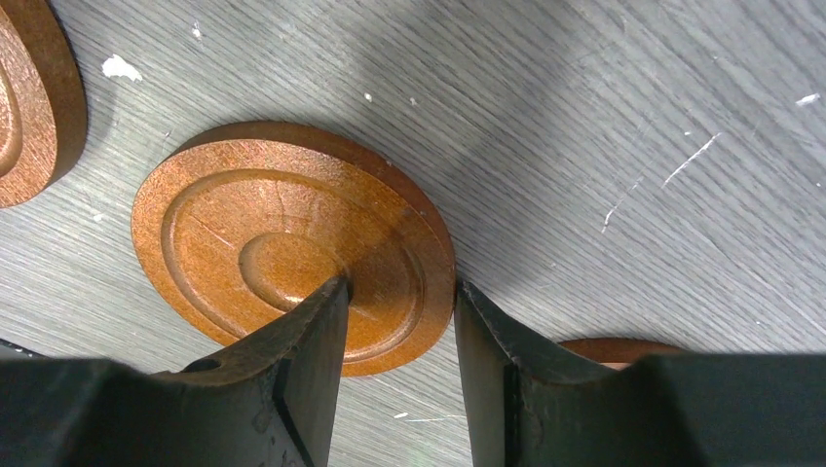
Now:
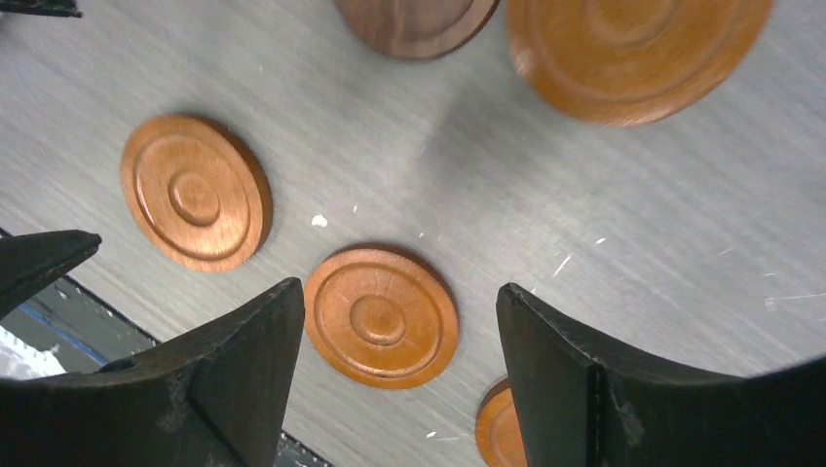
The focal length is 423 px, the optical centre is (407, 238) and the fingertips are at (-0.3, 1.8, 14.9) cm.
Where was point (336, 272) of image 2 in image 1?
[192, 190]
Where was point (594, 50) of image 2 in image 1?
out of view
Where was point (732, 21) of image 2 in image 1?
out of view
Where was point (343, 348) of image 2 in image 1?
[237, 320]
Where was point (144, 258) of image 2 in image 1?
out of view
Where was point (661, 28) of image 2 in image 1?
out of view
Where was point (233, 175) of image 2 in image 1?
out of view
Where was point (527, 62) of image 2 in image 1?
out of view
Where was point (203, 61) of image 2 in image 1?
out of view
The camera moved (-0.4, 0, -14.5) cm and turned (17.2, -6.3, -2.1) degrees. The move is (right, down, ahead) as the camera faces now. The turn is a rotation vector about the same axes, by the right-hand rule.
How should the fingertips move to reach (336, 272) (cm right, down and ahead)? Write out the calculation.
Same point in image 1: (192, 190)
Lens distortion: small
Without the rotation = (192, 190) rotated by (-17.2, 6.3, 2.1) degrees = (246, 311)
Shift in x = 246 - 336 = -90 px
Pixels from centre = 246 - 407 = -161 px
Depth = (focal length * move right - pixels from centre * move ahead) / shift = (423 * (-0.4) - (-161) * (-14.5)) / (-90) = (-169.2 - 2334.5) / (-90) = -2503.7 / (-90) = 27.8 cm
Right of the camera = (x - centre x) * depth / focal length = (336 - 407) * 27.8 / 423 = -4.7 cm
Down from the camera = (y - centre y) * depth / focal length = (272 - 238) * 27.8 / 423 = 2.2 cm
From the fingertips = (right, down, depth) - fingertips = (-4.7, 2.2, 27.8) - (-0.3, 1.8, 14.9) = (-4.4, 0.4, 12.9) cm
Between the fingers? no
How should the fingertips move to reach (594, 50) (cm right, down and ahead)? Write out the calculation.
Same point in image 1: out of view, so can't triangulate
Depth ≈ 19.7 cm
Right of the camera ≈ 8.8 cm
Down from the camera ≈ -8.9 cm
From the fingertips = (right, down, depth) - fingertips = (8.8, -8.9, 19.7) - (-0.3, 1.8, 14.9) = (9.1, -10.7, 4.8) cm
Between the fingers? no
